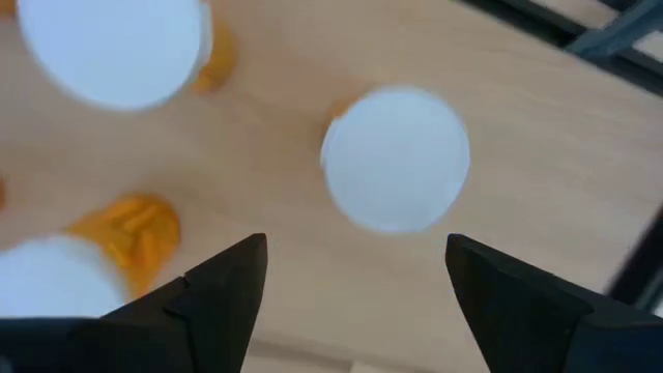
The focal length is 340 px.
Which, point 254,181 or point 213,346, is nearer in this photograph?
point 213,346

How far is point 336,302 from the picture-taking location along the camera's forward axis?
0.197 meters

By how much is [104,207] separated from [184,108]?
6.9cm

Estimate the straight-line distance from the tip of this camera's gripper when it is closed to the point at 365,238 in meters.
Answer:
0.078

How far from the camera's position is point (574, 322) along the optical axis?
57mm

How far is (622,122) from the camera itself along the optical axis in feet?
0.581

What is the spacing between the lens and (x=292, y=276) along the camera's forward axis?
0.190 meters

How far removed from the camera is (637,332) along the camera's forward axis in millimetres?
48

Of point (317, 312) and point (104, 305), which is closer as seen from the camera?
point (104, 305)

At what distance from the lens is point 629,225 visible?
194 millimetres

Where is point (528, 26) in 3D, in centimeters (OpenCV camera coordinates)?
(11.1, -9.0, 18.4)

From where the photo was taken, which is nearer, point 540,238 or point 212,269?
point 212,269

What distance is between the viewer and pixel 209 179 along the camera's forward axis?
171 millimetres

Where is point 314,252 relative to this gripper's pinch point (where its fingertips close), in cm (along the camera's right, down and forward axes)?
(-1.9, 1.7, 7.7)

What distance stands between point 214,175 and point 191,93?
4.1cm

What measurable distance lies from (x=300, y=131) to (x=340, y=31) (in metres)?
0.050

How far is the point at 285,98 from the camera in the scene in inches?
6.40

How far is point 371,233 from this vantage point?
186 millimetres

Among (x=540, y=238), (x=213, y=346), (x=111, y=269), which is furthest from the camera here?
(x=540, y=238)

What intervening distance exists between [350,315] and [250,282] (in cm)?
12.8

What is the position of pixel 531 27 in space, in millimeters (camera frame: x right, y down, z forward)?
(113, -90, 184)

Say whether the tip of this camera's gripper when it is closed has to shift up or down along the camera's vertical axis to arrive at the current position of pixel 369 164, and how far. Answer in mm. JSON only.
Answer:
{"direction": "up", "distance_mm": 26}

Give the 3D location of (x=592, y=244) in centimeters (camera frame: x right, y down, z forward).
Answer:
(15.5, 3.2, 19.6)

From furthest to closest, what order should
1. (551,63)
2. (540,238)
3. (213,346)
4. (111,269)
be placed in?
1. (540,238)
2. (551,63)
3. (111,269)
4. (213,346)

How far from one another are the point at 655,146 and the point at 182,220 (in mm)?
260

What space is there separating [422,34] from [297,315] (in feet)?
0.545

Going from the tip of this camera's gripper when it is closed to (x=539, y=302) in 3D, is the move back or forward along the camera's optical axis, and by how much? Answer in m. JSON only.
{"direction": "back", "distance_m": 0.043}
